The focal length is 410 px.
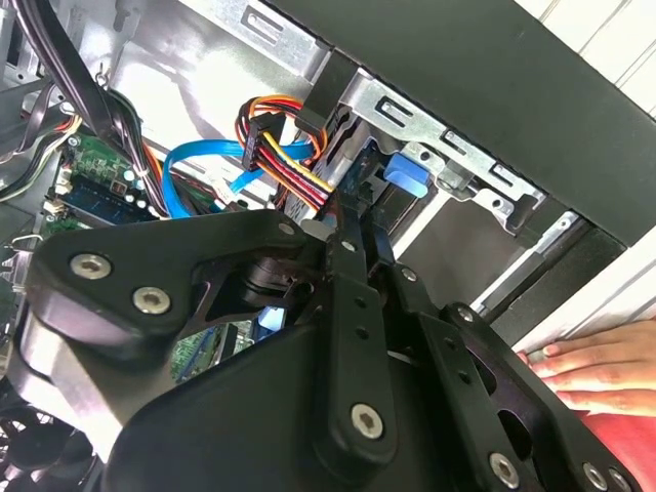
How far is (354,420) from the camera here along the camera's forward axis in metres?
0.064

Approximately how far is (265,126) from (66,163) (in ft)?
0.710

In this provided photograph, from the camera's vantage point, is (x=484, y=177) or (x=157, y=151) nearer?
(x=484, y=177)

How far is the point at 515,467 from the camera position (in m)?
0.068

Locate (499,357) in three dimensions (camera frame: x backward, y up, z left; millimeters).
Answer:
(-108, -31, -46)

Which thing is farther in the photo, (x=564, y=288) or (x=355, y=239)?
(x=564, y=288)

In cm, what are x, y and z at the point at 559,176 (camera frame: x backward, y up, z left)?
(-13.7, 2.2, -7.9)

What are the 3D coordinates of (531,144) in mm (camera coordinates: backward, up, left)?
(-131, 32, -66)

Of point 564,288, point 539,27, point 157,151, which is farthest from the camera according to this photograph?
point 157,151

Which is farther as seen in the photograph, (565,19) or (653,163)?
(565,19)

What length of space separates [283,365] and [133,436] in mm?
29

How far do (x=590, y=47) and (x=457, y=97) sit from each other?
0.225 m

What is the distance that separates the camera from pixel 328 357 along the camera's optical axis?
76 mm

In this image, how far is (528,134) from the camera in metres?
0.129

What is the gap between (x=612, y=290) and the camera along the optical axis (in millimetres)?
387

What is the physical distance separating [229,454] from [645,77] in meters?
0.363

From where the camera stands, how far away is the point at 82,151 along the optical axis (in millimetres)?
294

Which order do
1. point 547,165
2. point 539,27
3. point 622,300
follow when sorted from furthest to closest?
point 622,300 > point 547,165 > point 539,27

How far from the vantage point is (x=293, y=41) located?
11.8 centimetres

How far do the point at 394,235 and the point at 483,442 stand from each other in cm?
10.9

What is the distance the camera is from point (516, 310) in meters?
0.167

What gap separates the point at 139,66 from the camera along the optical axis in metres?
0.280
